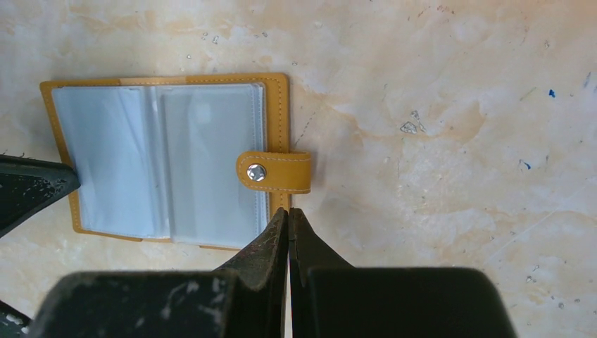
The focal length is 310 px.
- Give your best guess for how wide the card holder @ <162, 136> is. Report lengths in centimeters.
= 10.2
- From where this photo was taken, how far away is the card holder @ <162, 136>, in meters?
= 0.182
